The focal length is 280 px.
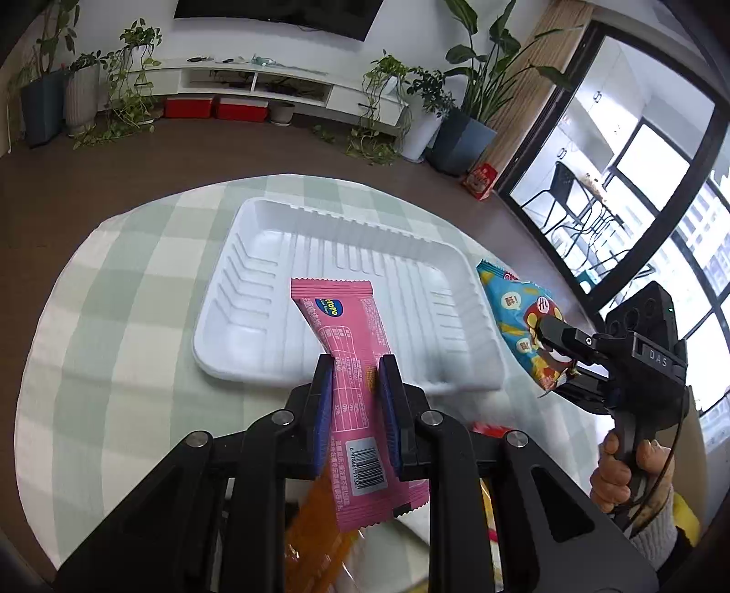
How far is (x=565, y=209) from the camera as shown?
2.09 metres

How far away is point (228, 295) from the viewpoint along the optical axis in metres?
0.21

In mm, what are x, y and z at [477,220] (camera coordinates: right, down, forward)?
(836, -503, 1802)

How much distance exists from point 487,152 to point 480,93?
0.62 metres

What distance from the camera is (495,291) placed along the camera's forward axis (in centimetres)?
16.6

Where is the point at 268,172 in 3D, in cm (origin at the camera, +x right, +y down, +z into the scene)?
(-43.4, -59.3, 125.6)

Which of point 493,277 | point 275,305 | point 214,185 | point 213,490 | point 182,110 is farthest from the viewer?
point 182,110

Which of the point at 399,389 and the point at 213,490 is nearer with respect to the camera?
the point at 213,490

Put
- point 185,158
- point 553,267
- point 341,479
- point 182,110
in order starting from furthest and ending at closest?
point 553,267, point 182,110, point 185,158, point 341,479

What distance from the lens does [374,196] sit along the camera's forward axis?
42.6cm

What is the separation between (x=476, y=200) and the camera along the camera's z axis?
6.820 feet

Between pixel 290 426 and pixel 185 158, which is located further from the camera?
pixel 185 158

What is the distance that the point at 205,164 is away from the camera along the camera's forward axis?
3.750 feet

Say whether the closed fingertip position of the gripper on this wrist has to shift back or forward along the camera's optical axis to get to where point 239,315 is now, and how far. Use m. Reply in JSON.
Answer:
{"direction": "forward", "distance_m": 0.089}

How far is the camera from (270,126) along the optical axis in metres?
1.63

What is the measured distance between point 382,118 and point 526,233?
157.1cm

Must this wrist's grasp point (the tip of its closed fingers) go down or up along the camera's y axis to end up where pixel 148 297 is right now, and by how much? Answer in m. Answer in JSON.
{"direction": "up", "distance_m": 0.031}

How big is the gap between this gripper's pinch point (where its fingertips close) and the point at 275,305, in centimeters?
13.2

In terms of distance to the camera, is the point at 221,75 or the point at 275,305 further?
the point at 221,75

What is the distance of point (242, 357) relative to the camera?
198 millimetres

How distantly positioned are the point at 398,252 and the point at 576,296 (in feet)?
7.62

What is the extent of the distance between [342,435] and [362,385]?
23 millimetres

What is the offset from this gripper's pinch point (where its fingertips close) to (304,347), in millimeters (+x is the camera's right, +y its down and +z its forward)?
(-42, 10, 94)

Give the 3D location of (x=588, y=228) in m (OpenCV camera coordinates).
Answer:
(2.312, -0.640, 2.061)

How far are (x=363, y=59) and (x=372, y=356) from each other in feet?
7.30

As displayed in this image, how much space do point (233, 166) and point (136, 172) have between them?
51.2 centimetres

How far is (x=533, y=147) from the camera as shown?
203.7 centimetres
